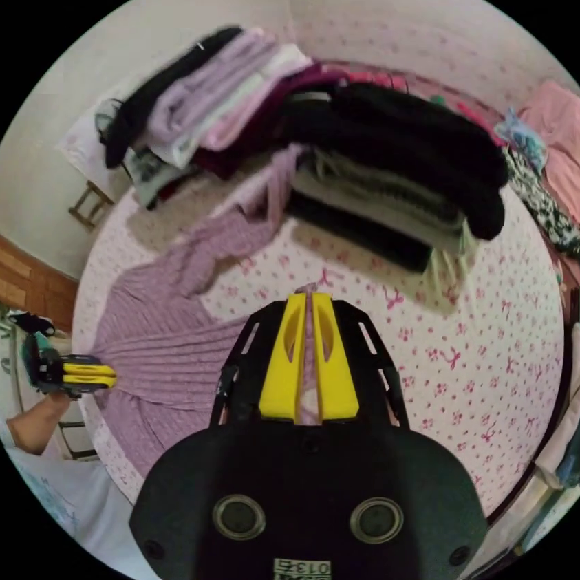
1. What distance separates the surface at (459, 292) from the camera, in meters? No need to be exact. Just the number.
0.19
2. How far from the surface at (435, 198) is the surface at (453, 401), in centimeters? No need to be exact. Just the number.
22
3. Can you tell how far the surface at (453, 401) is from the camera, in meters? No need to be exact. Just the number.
0.15
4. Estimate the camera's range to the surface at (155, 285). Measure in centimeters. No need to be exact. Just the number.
29
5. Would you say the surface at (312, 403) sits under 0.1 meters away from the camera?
No.
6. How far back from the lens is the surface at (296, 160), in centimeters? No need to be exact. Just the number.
22
